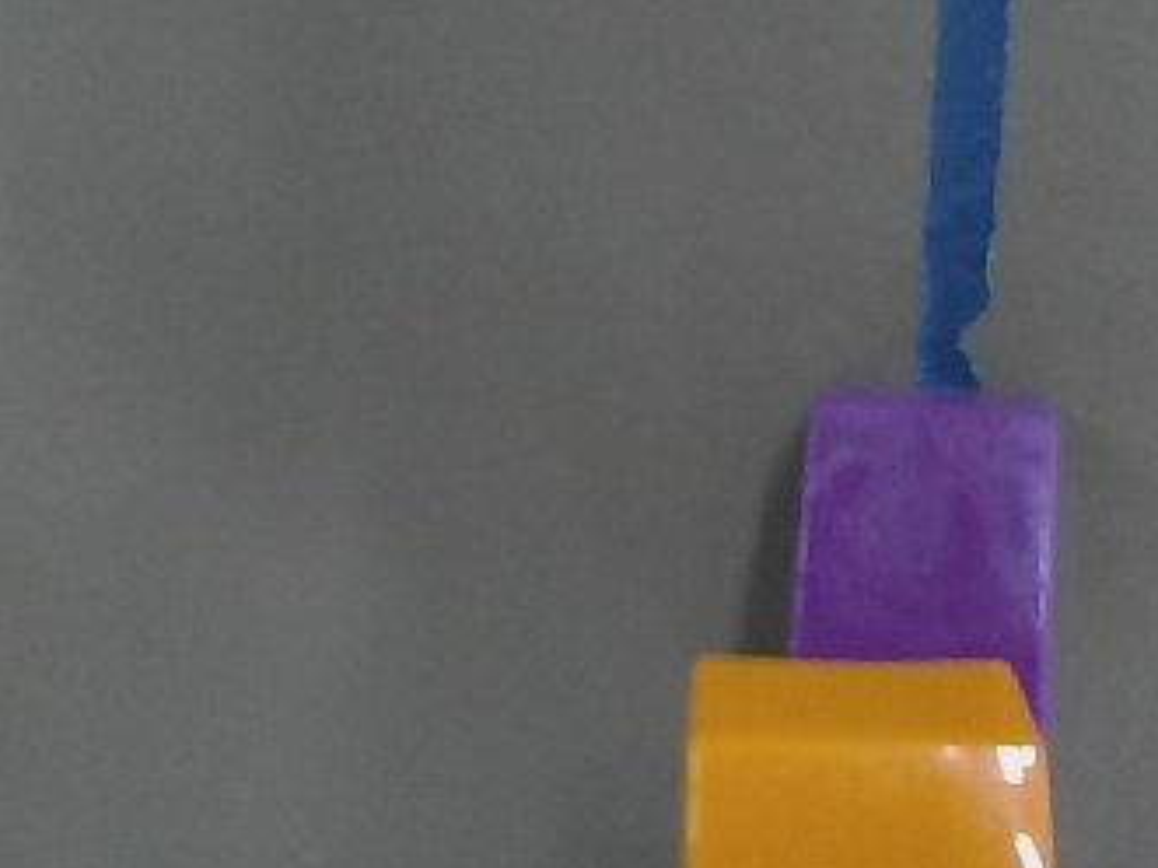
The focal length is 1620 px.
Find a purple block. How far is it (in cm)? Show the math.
Pixel: (928, 488)
Edge pixels: (802, 547), (1053, 562)
Size in pixels = √((1053 − 802)² + (562 − 547)²) = 251 px
Physical size ≈ 3.2 cm
Depth = focal length × physical size ÷ size in pixels = 1620 × 3.2 ÷ 251 = 20.7 cm
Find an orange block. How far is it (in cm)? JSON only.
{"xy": [869, 803], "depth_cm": 14.0}
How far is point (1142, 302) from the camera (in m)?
0.218
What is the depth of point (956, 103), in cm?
22.1
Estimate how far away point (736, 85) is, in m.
0.226
